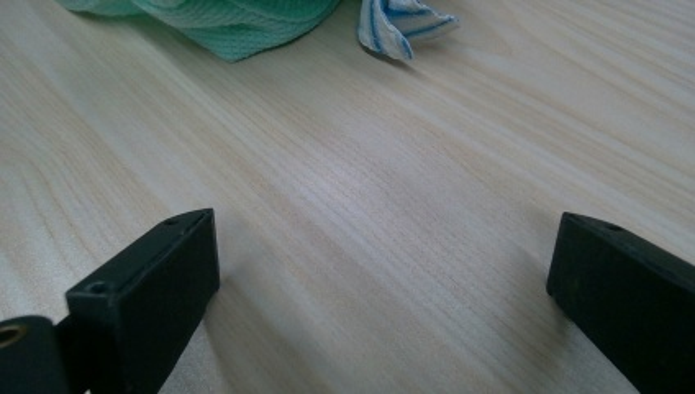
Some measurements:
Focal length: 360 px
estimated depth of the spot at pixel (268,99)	13 cm
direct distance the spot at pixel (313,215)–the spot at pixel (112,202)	6 cm
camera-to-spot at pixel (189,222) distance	7 cm
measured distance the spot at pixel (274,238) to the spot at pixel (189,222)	4 cm
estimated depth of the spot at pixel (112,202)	11 cm
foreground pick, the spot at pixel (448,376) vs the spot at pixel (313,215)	the spot at pixel (448,376)
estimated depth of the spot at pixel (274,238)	11 cm
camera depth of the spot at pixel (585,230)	7 cm
